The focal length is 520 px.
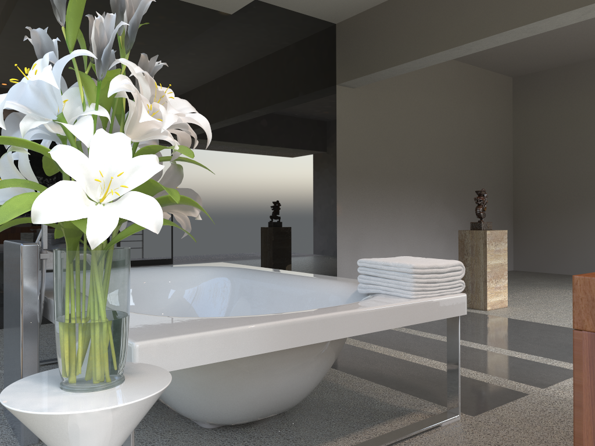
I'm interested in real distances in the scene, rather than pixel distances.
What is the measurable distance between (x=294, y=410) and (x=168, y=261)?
8.88 ft

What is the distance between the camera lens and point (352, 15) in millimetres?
5573

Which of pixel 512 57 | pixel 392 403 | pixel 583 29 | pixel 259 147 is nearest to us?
pixel 392 403

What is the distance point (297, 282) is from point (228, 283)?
62 cm

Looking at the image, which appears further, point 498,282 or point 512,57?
point 512,57

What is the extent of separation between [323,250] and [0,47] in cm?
350

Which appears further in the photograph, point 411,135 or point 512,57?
point 512,57

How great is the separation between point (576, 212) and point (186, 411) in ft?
22.8

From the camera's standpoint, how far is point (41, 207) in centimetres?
78

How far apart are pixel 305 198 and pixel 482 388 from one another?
3348 mm

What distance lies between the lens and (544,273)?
298 inches

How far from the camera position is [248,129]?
5.09 meters

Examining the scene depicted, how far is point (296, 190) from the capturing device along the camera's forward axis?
544 centimetres

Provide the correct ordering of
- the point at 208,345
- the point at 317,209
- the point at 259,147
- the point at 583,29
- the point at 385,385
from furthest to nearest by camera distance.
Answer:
the point at 583,29 > the point at 317,209 > the point at 259,147 > the point at 385,385 > the point at 208,345

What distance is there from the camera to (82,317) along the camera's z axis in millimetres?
937

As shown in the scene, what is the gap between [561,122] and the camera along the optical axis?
24.3 feet

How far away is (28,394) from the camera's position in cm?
94

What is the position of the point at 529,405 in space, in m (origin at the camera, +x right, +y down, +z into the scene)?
(0.99, 0.80, 2.20)

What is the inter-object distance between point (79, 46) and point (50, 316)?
9.61ft

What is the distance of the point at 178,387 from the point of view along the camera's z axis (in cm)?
178

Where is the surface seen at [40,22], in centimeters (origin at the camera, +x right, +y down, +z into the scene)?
(-197, -150, 395)

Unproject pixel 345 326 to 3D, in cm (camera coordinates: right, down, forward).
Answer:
(15, 34, 163)
